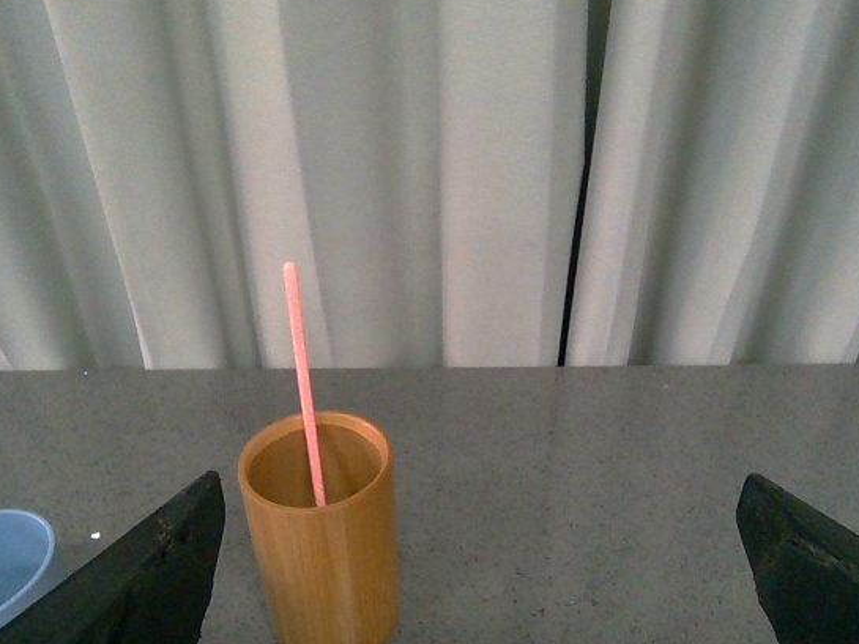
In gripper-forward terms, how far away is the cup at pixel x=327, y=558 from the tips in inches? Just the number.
6

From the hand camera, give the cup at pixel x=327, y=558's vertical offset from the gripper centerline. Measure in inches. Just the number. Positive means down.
7

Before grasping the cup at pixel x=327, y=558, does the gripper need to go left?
yes

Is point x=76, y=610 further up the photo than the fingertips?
no

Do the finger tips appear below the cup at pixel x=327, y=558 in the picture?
no

